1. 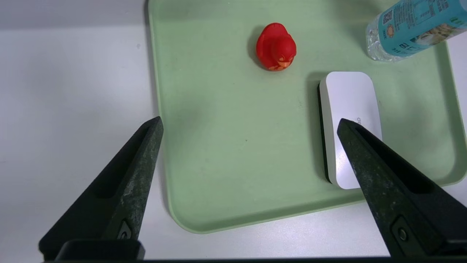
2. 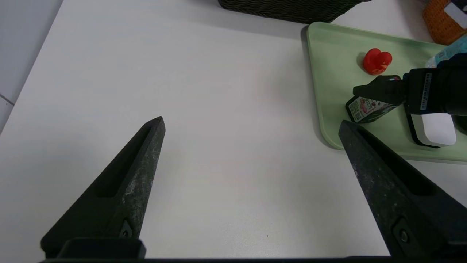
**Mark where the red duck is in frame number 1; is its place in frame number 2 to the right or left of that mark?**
right

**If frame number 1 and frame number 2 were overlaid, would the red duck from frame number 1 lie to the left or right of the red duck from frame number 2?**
left

